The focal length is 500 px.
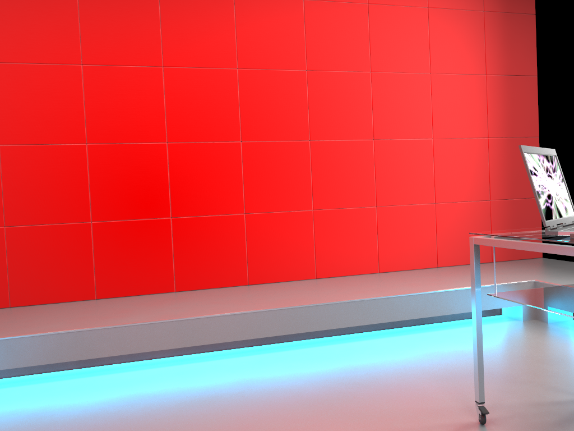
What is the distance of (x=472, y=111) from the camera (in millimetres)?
3928

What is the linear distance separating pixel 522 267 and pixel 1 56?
3.79m

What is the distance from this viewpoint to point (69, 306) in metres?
3.02

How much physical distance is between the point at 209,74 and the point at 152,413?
2219mm

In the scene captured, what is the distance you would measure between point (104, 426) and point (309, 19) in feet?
9.45

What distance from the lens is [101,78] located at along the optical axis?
3.19 meters

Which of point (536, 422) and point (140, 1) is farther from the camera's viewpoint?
point (140, 1)

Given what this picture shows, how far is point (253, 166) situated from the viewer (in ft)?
11.4

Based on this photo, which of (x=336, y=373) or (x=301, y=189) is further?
(x=301, y=189)

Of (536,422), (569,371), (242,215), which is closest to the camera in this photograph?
(536,422)

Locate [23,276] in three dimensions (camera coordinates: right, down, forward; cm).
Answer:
(-164, 38, 309)

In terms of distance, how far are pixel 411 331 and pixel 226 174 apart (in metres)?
1.58

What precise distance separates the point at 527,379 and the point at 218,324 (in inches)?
58.7

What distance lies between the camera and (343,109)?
3.64 meters

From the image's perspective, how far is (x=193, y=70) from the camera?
3.34m

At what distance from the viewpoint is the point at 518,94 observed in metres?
4.04

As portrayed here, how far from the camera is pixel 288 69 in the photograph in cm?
352

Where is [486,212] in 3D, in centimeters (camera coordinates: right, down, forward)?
(160, -2, 398)

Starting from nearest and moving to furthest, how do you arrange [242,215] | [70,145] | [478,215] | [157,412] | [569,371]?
[157,412], [569,371], [70,145], [242,215], [478,215]

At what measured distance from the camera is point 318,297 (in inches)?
116

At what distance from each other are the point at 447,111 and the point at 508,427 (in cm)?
266

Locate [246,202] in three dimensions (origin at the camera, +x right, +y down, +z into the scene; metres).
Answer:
(-0.28, -0.09, 3.46)
